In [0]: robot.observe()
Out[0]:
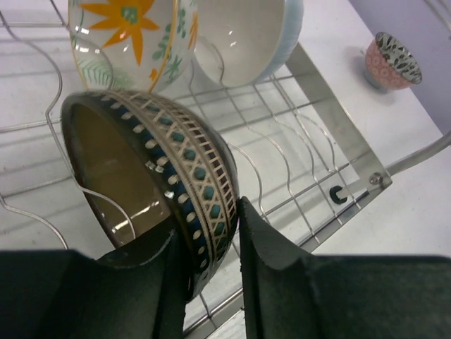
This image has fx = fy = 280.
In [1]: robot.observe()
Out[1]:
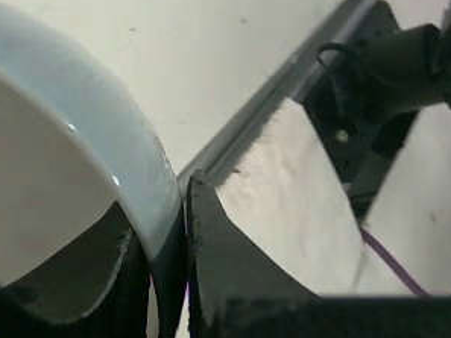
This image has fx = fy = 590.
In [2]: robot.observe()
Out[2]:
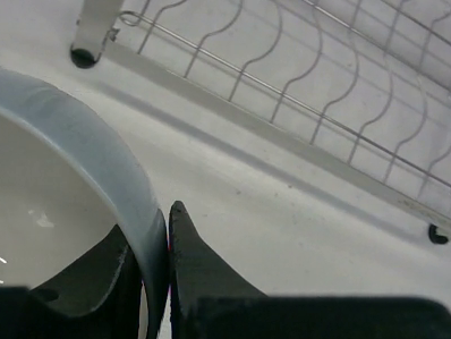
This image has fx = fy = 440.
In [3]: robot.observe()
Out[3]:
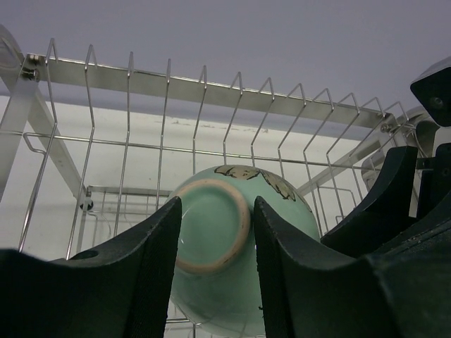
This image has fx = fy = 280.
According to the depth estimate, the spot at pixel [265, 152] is 705 millimetres from the camera.
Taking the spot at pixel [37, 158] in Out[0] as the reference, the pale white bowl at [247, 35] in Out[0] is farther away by 37 millimetres.
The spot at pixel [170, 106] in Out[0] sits 119 millimetres from the camera.
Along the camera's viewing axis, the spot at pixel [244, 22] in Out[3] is 479 millimetres out.
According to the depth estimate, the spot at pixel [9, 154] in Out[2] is 145 millimetres from the camera.
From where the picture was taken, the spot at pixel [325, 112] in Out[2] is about 423 millimetres away.
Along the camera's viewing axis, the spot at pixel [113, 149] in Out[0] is 164 millimetres out.
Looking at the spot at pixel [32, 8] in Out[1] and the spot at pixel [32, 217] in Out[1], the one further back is the spot at pixel [32, 8] in Out[1].
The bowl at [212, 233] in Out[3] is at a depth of 144 millimetres.
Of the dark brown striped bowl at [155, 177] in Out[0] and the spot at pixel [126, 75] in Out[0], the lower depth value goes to the dark brown striped bowl at [155, 177] in Out[0].
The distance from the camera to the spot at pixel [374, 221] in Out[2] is 438 millimetres.
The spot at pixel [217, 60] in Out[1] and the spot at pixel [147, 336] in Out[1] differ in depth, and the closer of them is the spot at pixel [147, 336] in Out[1].
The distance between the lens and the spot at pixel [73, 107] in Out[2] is 127 millimetres.
